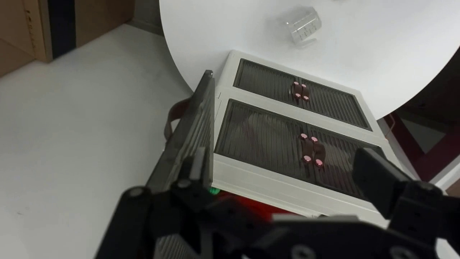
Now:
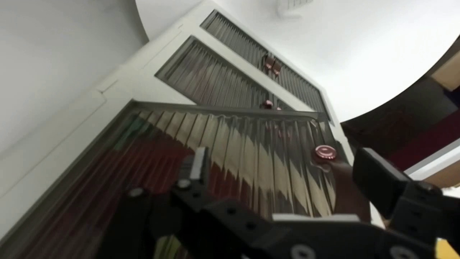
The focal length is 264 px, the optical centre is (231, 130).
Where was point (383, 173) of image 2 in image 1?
on the gripper
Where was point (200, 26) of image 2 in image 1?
[234, 84]
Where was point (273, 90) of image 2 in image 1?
[306, 119]
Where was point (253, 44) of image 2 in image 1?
[280, 77]
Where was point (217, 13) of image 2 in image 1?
[244, 61]
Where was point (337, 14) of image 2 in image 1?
[349, 26]
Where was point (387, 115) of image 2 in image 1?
[443, 83]
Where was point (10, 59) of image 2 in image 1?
[111, 147]
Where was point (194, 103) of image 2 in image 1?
[245, 161]
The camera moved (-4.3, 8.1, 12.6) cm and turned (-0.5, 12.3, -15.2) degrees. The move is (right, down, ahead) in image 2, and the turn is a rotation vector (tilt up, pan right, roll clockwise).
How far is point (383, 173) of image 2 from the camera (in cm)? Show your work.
Same point in image 1: it moves with the camera, so can't triangulate
Estimated depth ≈ 13.1 cm
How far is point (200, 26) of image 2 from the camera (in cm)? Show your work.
Same point in image 1: (234, 84)
Lens distortion: small
Corrected for the turn = (234, 84) rotated by (0.5, -12.3, 15.2) degrees = (190, 76)
Shift in y = 76 − 26 = 50 px
Pixels from centre = 76 − 130 = -54 px
Depth = (focal length × move down − pixels from centre × move ahead) / shift = (264 × 8.1 − (-54) × 12.6) / 50 = (2138.4 − (-680.4)) / 50 = 2818.8 / 50 = 56.4 cm
